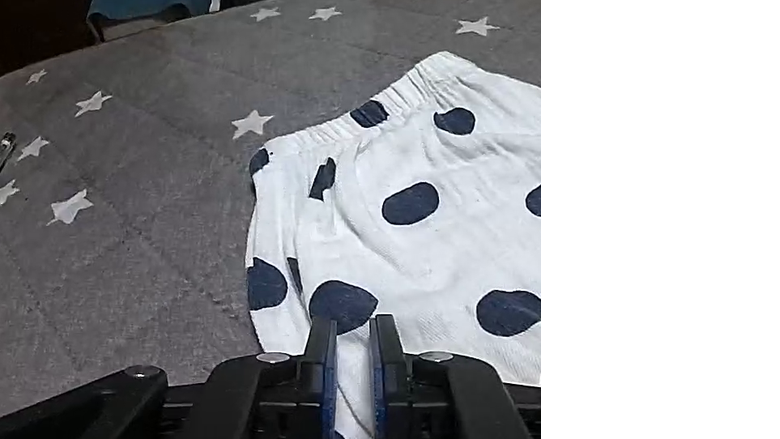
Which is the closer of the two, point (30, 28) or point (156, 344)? point (156, 344)
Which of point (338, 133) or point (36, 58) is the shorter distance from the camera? point (338, 133)
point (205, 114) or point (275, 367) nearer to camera point (275, 367)
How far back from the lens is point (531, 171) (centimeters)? 20.2
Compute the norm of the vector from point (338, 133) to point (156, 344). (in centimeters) 11.1
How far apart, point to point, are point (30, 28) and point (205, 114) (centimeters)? 225.1
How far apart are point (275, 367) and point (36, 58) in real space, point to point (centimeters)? 250.8
